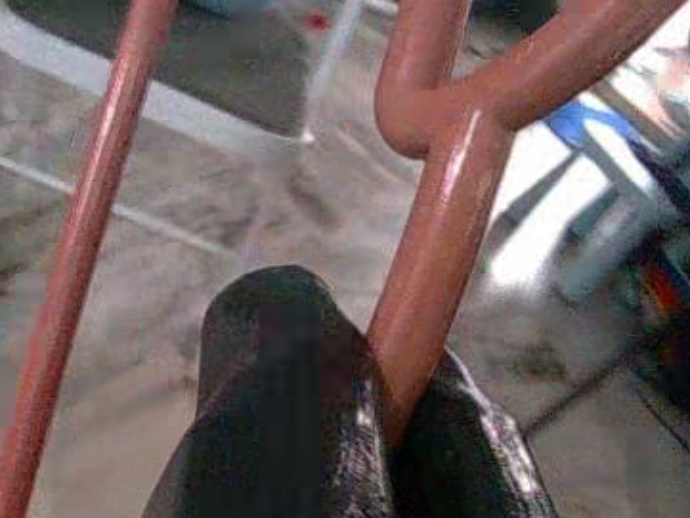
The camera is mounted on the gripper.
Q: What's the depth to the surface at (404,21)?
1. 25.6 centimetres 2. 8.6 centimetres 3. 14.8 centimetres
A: 2
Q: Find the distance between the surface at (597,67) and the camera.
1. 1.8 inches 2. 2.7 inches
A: 2
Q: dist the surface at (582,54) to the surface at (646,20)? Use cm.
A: 0.6 centimetres
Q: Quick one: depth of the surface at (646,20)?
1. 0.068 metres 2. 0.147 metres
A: 1
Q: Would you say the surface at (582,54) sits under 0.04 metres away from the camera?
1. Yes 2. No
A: 2
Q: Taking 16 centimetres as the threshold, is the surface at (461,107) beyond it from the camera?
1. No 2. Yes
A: 1
